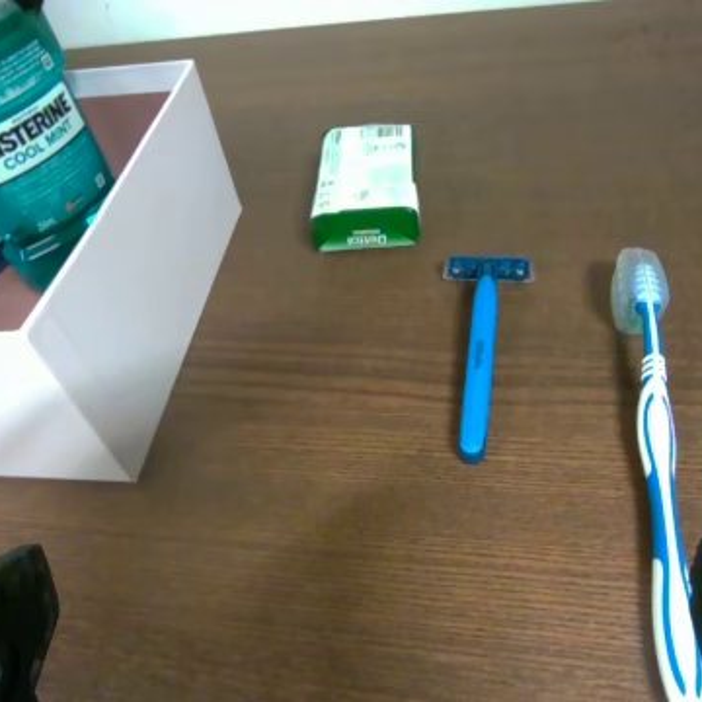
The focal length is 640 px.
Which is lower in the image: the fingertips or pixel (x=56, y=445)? the fingertips
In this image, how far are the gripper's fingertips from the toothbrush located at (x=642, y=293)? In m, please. 0.219 metres
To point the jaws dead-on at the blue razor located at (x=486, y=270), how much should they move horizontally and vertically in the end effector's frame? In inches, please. right: 2.4 inches; down: 0.9 inches
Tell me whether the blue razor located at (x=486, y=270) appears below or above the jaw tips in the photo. above
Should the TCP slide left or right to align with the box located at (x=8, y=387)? left
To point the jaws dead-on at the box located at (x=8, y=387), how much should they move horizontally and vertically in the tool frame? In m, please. left: 0.120 metres; down: 0.031 metres
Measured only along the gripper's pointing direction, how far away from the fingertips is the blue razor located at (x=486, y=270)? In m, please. 0.227 metres
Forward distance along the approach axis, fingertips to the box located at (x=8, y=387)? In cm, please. 11.9 centimetres
